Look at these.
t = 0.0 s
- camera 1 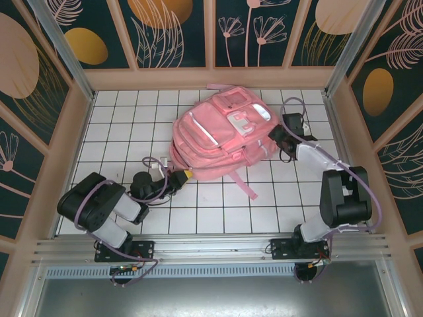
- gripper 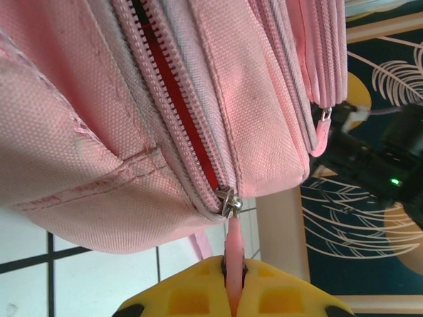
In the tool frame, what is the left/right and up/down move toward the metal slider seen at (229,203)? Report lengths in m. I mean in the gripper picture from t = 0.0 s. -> Approximately 0.000 metres to the left and 0.013 metres up.
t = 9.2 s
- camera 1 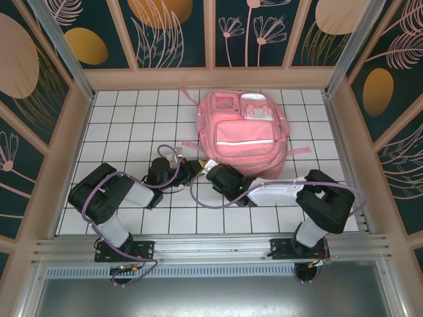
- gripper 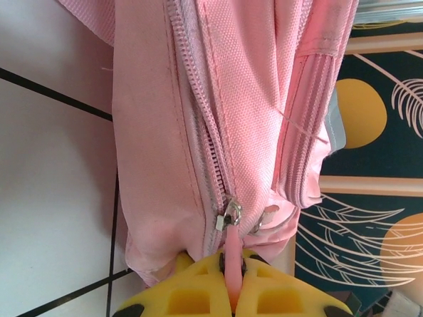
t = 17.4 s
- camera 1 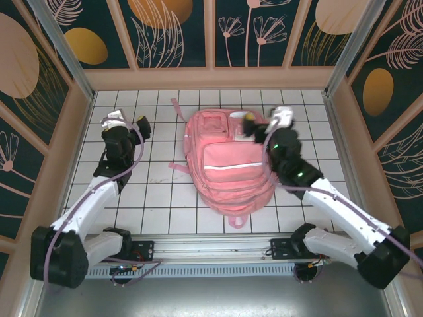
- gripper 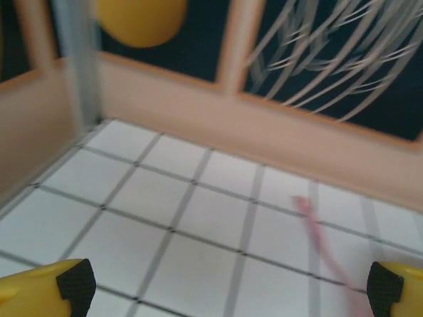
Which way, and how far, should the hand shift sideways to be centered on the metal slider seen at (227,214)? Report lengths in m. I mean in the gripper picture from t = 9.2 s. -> Best guess: 0.001 metres to the left.
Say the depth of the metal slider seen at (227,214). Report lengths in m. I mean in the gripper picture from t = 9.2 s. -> About 0.101 metres.
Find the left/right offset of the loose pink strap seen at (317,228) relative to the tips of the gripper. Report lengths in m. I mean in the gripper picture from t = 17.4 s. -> It's 0.137 metres to the right.
